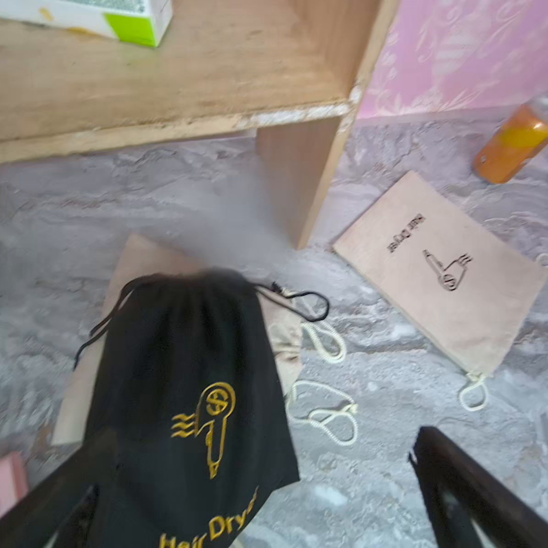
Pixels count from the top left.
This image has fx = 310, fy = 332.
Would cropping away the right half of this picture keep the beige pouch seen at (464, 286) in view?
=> No.
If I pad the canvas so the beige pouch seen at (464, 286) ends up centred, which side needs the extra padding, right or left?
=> Right.
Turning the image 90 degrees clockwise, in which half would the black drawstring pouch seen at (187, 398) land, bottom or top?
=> Top.
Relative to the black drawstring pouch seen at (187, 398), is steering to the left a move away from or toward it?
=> Toward.
